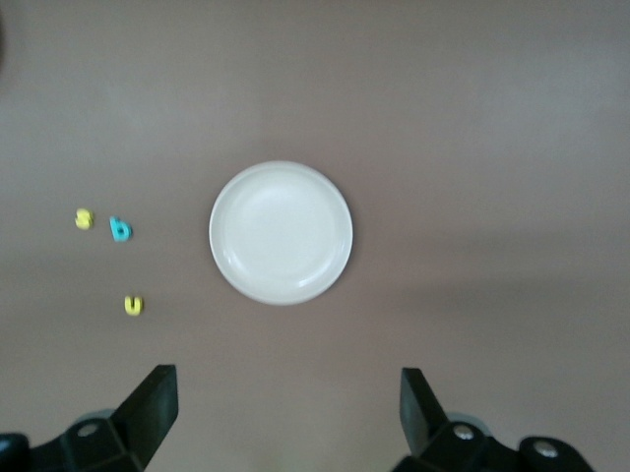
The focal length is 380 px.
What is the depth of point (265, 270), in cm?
55.8
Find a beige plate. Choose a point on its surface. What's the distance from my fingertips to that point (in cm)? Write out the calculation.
Where the fingertips would meet: pixel (292, 376), depth: about 16.4 cm
Beige plate: pixel (281, 233), depth: about 54.7 cm
Ahead = object depth - fingertip depth = 54.7 - 16.4 = 38.3 cm
Right of the fingertips: about -4.1 cm
Down from the fingertips: about -6.5 cm
Distance = sqrt(ahead^2 + right^2 + down^2) = sqrt(38.3^2 + (-4.1)^2 + (-6.5)^2) = 39.1 cm
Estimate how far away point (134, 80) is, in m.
0.514
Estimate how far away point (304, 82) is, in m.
0.510
